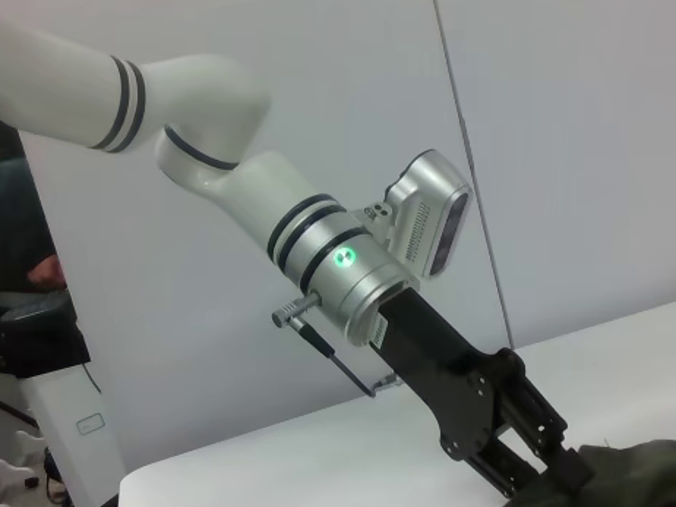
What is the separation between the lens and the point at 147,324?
84.8 centimetres

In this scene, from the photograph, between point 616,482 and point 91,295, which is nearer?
point 616,482

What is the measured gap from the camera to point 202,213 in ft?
2.781

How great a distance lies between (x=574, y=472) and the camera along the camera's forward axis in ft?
1.564

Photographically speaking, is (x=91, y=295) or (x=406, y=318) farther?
(x=91, y=295)

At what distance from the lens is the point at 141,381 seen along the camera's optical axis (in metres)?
0.851

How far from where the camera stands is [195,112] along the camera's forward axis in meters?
0.578

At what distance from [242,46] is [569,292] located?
1.346ft

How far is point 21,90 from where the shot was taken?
1.605ft

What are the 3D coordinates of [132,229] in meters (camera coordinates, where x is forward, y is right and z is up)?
(0.838, -0.195, 0.023)

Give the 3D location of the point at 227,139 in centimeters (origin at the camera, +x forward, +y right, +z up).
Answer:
(59.6, -7.4, 7.6)

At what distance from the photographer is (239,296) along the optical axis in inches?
33.86

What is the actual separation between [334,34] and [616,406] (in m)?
0.428

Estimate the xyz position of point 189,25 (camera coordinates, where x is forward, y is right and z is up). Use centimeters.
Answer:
(82.9, -13.8, 21.0)

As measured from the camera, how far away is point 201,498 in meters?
0.697

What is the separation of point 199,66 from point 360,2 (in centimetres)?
32.1

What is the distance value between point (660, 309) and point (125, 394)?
1.754 ft

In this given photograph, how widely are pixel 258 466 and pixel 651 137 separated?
518mm

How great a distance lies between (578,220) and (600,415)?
30.4 cm

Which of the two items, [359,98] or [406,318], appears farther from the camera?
[359,98]

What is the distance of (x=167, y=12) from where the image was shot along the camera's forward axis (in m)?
0.825
